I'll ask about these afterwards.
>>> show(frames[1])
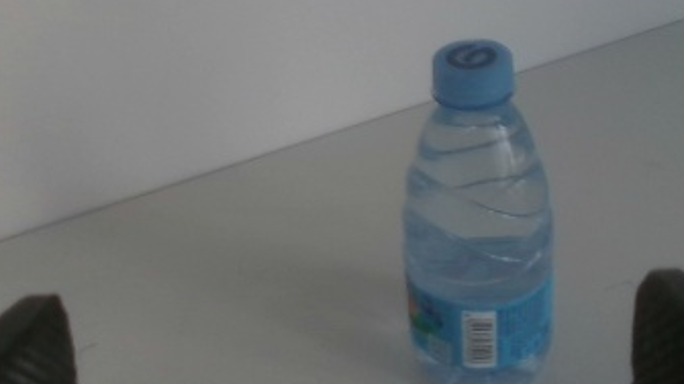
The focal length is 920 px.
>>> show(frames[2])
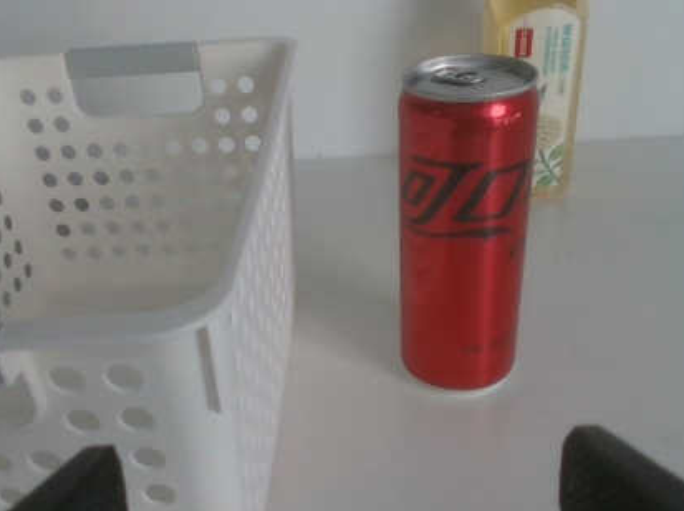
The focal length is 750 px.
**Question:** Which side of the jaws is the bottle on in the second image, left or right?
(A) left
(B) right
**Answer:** B

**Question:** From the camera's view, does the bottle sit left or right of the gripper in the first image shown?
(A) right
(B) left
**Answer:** A

